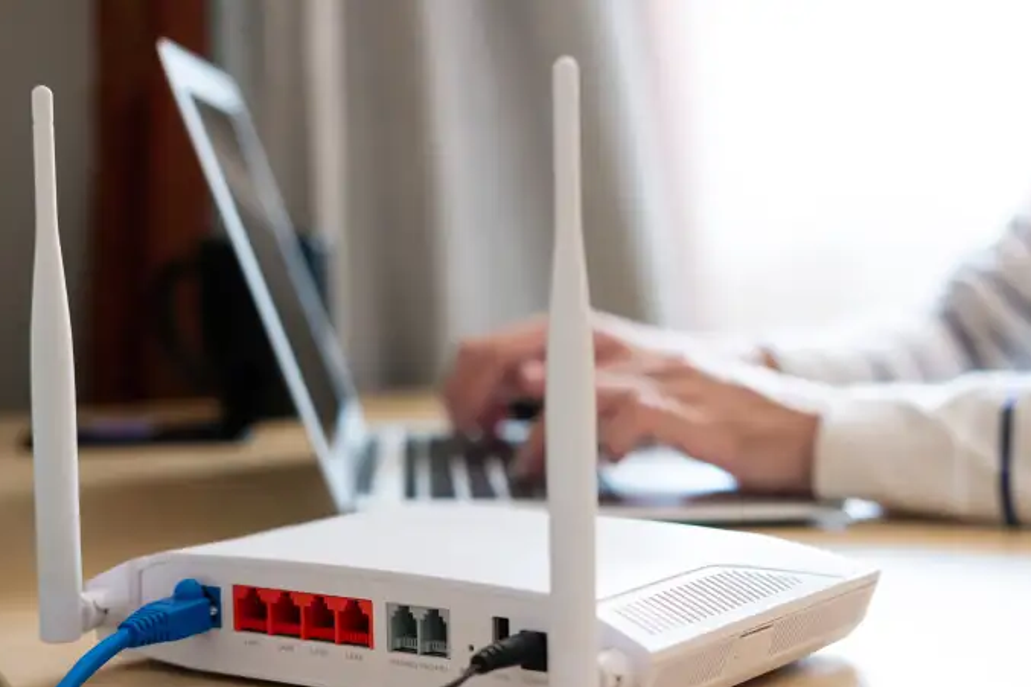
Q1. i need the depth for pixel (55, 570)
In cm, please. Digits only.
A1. 57.2

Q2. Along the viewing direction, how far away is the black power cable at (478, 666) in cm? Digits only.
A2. 52.1

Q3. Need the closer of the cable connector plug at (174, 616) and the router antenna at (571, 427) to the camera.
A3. router antenna

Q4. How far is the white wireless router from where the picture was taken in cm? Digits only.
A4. 56.8

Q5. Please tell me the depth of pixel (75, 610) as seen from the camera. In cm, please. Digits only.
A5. 57.5

